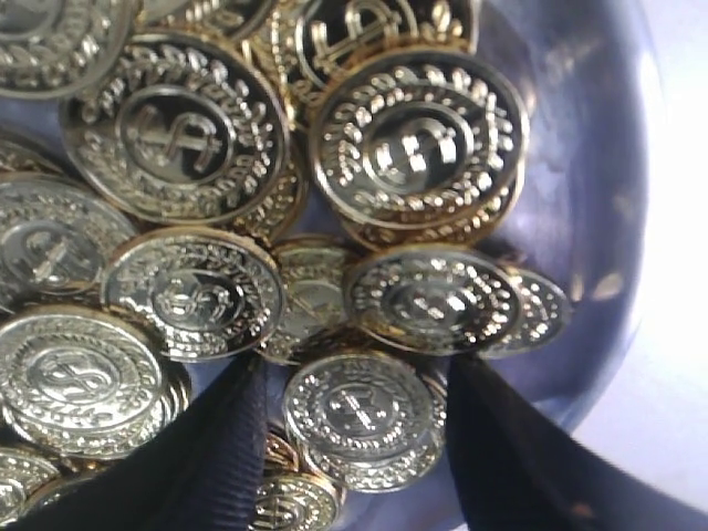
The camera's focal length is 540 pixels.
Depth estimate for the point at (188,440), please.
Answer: About 3.2in.
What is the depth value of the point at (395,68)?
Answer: About 3.2in.
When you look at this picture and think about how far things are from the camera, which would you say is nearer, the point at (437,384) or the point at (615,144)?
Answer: The point at (615,144).
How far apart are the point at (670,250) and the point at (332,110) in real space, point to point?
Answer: About 3.2in.
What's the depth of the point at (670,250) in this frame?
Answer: About 4.7in.
